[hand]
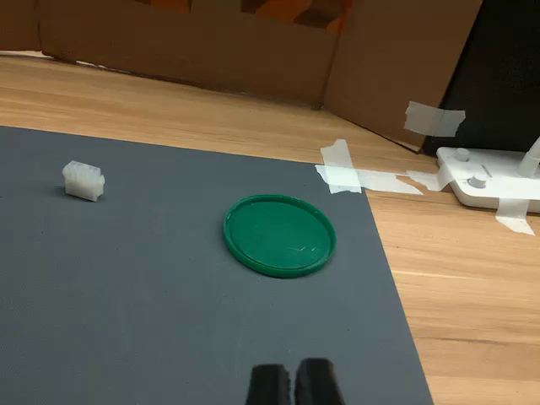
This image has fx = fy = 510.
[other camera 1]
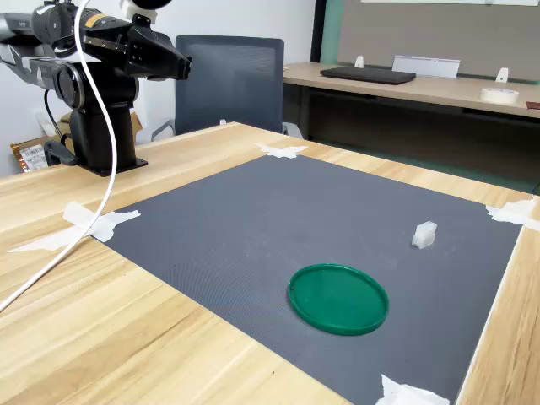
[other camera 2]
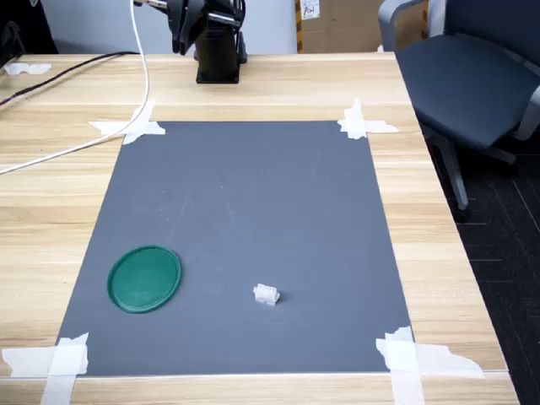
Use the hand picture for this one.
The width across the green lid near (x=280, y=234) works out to 0.09 m.
